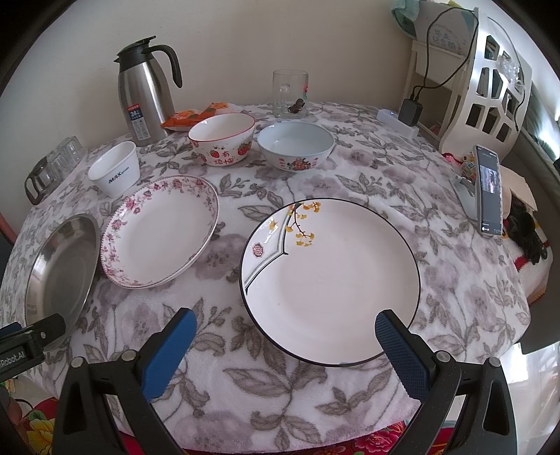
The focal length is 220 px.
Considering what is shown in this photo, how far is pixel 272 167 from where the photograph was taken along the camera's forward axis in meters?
0.327

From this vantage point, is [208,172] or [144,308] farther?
[208,172]

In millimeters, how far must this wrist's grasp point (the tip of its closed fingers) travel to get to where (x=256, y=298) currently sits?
69

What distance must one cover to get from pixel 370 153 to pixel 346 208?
0.193 meters

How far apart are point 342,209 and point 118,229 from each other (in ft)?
1.021

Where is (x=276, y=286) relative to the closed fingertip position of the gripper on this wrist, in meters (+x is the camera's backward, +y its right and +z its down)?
(-0.084, -0.008, 0.003)

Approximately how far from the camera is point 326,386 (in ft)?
0.530

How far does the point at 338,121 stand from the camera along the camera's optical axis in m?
0.440

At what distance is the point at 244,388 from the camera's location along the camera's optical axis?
0.528ft

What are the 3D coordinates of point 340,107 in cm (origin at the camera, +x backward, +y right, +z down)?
(-50.2, 15.9, -39.5)

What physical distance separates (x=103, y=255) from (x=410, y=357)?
1.049ft

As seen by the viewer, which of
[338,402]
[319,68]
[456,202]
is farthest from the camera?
[319,68]

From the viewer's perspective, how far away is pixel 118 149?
0.311 metres

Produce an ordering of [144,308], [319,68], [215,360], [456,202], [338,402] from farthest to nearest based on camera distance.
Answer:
[319,68] > [456,202] > [144,308] > [215,360] > [338,402]

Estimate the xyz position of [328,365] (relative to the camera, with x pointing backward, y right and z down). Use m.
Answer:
(-0.149, 0.035, 0.094)

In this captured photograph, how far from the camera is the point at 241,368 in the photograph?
17.2cm

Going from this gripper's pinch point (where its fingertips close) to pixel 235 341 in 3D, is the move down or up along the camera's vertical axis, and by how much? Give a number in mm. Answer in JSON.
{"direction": "down", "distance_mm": 53}

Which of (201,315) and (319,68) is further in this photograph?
(319,68)

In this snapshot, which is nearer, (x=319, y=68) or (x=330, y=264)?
(x=330, y=264)

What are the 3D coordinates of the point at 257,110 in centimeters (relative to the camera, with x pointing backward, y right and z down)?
(-47.2, -6.9, -35.1)

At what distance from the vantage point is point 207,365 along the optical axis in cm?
17.1

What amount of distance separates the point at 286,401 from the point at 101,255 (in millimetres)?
274

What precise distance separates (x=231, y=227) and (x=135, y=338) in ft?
0.582

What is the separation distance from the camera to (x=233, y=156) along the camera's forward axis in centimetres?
31.5

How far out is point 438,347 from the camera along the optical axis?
173 mm

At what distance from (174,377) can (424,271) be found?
303mm

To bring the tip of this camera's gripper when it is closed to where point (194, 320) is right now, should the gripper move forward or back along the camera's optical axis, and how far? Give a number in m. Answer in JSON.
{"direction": "back", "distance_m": 0.030}
